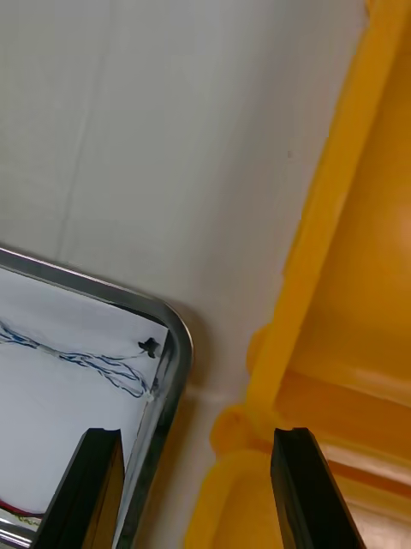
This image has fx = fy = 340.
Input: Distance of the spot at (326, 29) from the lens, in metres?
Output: 0.216 m.
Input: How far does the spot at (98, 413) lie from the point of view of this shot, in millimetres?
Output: 261 mm.
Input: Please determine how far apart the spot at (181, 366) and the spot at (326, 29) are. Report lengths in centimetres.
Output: 23.8 cm.
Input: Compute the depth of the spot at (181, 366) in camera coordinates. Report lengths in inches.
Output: 8.7 in.
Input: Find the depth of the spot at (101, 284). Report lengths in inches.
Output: 8.8 in.
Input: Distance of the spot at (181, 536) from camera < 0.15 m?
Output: No.
